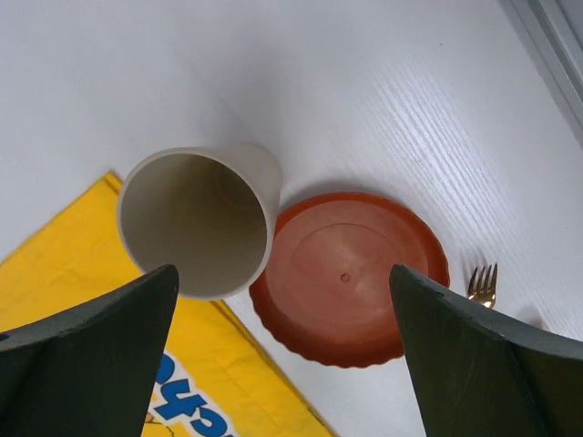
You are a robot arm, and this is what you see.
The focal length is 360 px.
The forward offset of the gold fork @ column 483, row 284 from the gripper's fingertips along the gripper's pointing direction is 78 mm.
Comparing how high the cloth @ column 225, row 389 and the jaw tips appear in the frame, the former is lower.
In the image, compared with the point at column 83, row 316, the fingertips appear higher.
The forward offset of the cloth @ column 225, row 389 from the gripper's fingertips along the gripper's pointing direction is 28 mm.
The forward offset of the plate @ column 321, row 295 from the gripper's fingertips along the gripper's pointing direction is 83 mm.
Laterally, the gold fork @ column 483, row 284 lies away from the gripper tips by 174 mm right.
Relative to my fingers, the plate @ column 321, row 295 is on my right.
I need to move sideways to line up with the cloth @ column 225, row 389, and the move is 68 mm left.
